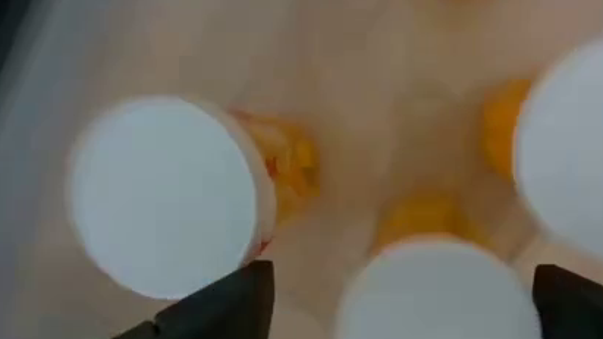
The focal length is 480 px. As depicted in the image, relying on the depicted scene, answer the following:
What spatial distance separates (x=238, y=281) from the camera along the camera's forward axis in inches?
3.68

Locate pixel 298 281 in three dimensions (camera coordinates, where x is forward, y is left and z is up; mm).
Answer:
(173, 1, -41)

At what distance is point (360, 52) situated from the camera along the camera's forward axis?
158 millimetres

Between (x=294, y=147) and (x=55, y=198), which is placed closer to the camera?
(x=294, y=147)

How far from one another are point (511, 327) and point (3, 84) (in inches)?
7.26

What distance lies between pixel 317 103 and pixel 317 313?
7.6 centimetres

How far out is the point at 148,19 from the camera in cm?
17.4

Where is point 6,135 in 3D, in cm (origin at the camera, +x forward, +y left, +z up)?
(19.0, 10.6, 1.2)

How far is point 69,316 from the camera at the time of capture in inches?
7.72

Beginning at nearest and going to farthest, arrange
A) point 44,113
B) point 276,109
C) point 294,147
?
1. point 294,147
2. point 276,109
3. point 44,113

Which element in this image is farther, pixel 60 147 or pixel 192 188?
pixel 60 147

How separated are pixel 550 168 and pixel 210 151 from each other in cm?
6.5

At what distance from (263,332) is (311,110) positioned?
0.09 meters

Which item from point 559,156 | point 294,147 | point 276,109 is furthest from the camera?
point 276,109

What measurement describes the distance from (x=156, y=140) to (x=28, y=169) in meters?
0.12

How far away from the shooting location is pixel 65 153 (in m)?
0.19

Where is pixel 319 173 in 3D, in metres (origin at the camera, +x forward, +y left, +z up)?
(0.166, -0.007, -0.002)

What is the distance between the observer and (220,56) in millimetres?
170

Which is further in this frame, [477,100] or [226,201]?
[477,100]

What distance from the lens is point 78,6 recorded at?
0.589ft

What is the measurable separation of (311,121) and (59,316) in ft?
0.42

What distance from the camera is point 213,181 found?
9.8 cm

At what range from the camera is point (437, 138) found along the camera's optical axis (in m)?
0.15
